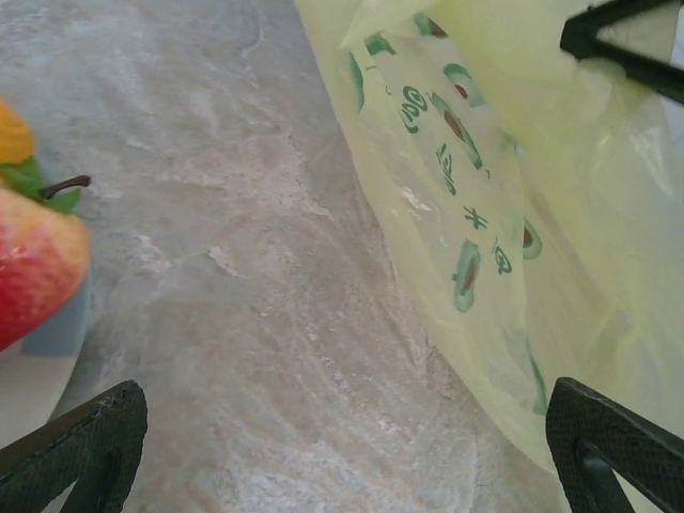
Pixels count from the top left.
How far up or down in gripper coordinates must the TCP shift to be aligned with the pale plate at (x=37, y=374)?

4.5 centimeters down

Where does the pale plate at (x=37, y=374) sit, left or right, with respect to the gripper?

Left

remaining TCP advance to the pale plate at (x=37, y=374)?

5.6 centimeters

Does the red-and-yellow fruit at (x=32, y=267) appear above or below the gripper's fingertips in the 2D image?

Above

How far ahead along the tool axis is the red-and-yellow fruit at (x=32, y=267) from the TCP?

5.9 centimeters

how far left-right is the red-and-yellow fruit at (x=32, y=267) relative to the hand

11.1 centimeters left

